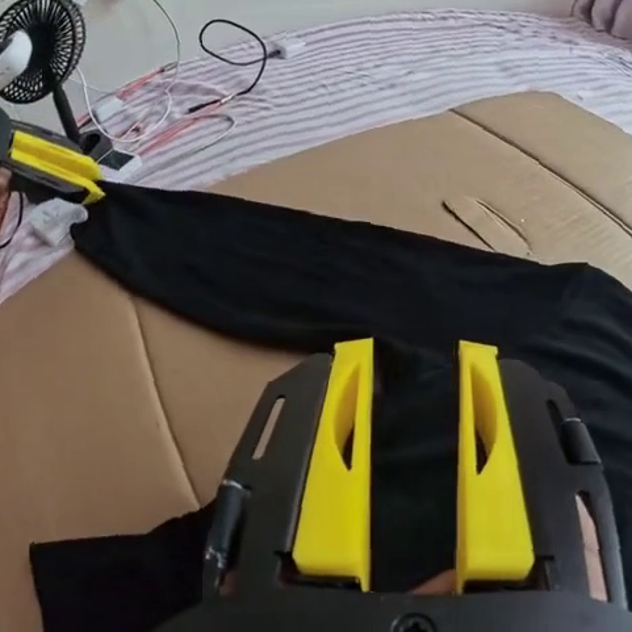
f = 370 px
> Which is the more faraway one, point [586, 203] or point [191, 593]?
Point [586, 203].
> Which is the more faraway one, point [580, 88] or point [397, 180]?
Point [580, 88].
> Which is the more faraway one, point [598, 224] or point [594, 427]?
Point [598, 224].
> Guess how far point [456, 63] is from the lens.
73.3 centimeters.
